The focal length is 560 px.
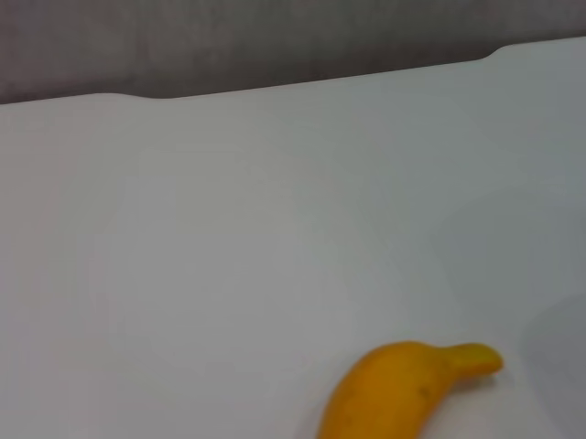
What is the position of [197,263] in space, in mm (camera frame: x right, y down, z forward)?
(-53, 25, 328)

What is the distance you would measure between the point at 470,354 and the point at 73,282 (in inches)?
8.41

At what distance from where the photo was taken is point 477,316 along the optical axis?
0.30 metres

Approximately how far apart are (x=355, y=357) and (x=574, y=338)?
0.12 metres

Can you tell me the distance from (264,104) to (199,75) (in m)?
0.08

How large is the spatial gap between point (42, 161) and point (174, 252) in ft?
0.48

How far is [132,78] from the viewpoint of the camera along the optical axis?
501mm

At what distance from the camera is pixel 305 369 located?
274 mm

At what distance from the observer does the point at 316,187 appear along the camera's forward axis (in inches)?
15.31

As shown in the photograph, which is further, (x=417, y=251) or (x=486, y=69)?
(x=486, y=69)

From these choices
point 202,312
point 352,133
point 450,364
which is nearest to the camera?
point 450,364

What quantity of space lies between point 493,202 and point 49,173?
30.8 cm

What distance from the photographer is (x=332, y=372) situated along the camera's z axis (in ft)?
0.90

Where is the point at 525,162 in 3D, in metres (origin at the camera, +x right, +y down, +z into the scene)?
(0.178, -0.045, 0.421)

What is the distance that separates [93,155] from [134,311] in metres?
0.16

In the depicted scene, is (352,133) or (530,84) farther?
(530,84)

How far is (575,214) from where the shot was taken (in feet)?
1.23

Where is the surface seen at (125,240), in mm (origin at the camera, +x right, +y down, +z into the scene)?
(-98, 12, 342)

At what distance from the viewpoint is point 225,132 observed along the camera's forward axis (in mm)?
444

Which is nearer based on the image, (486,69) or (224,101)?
(224,101)

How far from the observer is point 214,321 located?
29.5 centimetres

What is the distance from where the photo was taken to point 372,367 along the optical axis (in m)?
0.26

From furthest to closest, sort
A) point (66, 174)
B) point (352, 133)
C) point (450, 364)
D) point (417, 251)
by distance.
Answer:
point (352, 133) → point (66, 174) → point (417, 251) → point (450, 364)
